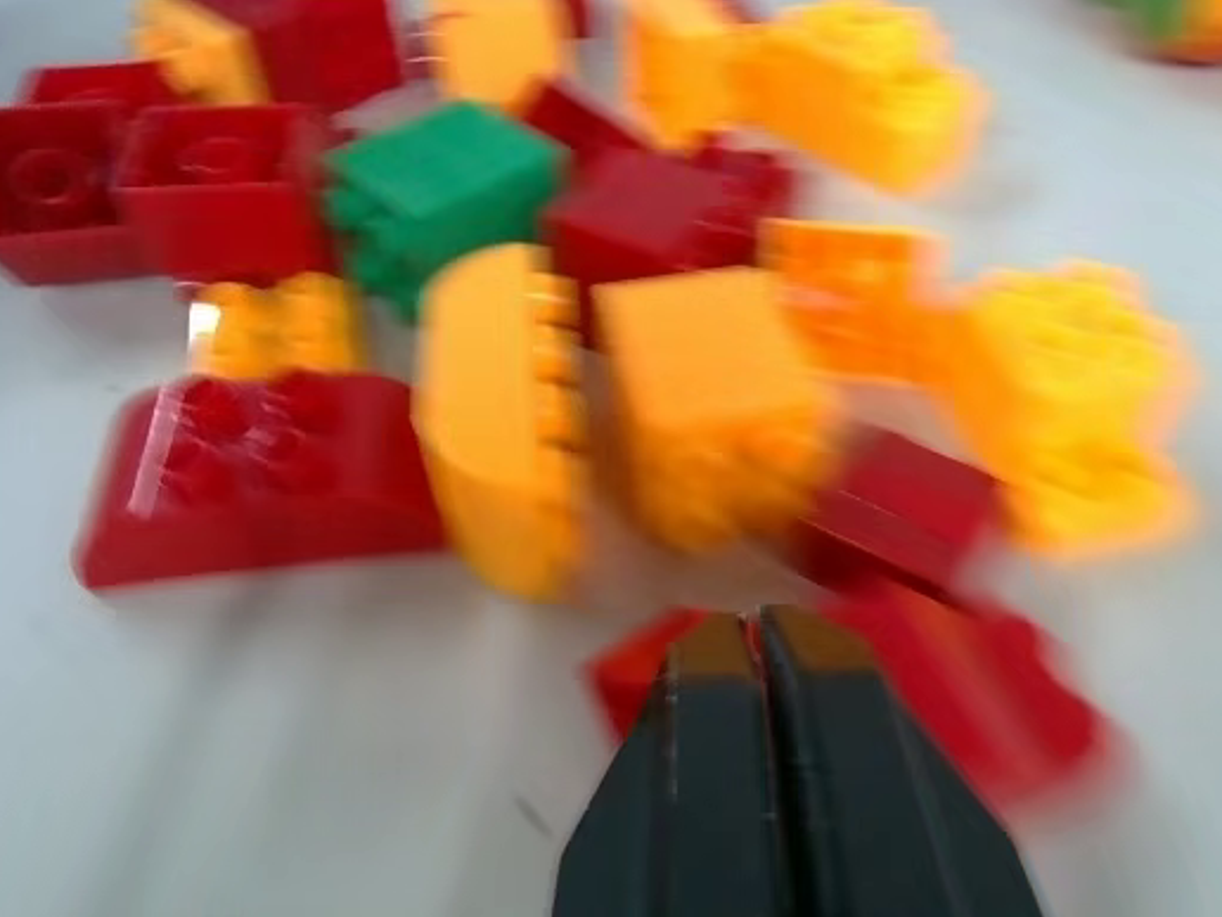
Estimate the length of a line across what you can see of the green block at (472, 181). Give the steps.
Real size ≈ 4.6 cm
Edge pixels: (350, 240), (552, 143)
Size in pixels = √((552 − 350)² + (240 − 143)²) = 224 px
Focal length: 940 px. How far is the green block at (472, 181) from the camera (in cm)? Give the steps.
Distance from the camera = focal length × real size ÷ size in pixels = 940 × 4.6 ÷ 224 = 19.3 cm
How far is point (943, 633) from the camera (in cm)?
13.6
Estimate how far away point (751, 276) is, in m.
0.16
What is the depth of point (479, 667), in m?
0.15
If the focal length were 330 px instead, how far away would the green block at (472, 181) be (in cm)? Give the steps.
Distance from the camera = focal length × real size ÷ size in pixels = 330 × 4.6 ÷ 224 = 6.8 cm
